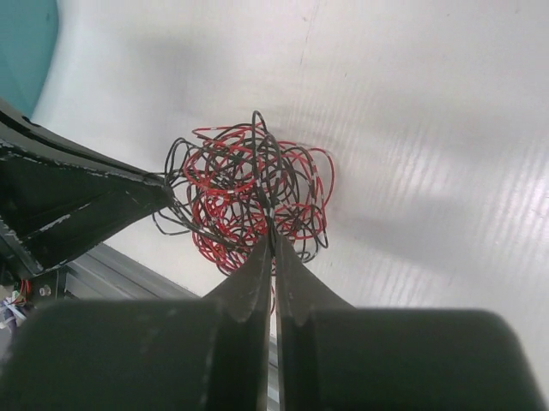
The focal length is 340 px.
### Which one is more in the foreground, the spot at (20,141) or the ball at pixel (249,193)?
The spot at (20,141).

### What is the distance between the spot at (483,216) and the ball at pixel (249,193), measured point to point? (Unit: inches) Round it.
5 inches.

### what is distance of the spot at (383,28) to the camera
(Unit: inches) Round it.
8 inches.

### Check the photo: how much farther is the spot at (170,98) than the spot at (377,225)? (Unit: inches) Round it.
3 inches.

### In three-dimensional space, how far apart are the spot at (170,98) and the spot at (383,28)? (Unit: inches) Round it.
7 inches.

### If I'm looking through this camera, how far away is the spot at (510,201)? (Unit: inches) Round it.
7 inches.

